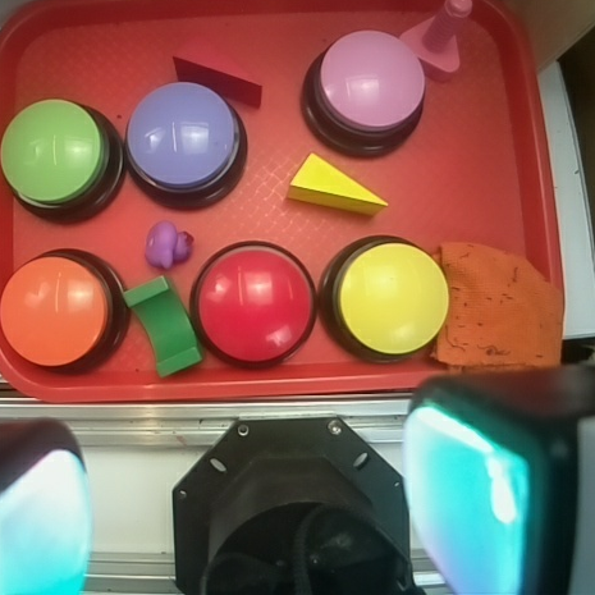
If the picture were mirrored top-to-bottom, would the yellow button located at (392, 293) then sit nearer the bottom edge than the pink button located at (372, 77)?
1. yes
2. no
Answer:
2.
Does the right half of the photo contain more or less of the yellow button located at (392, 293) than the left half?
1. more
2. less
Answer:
1.
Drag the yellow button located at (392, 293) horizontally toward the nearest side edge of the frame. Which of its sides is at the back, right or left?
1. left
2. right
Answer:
1.
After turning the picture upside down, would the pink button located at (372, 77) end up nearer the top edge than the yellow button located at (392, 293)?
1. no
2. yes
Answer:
1.
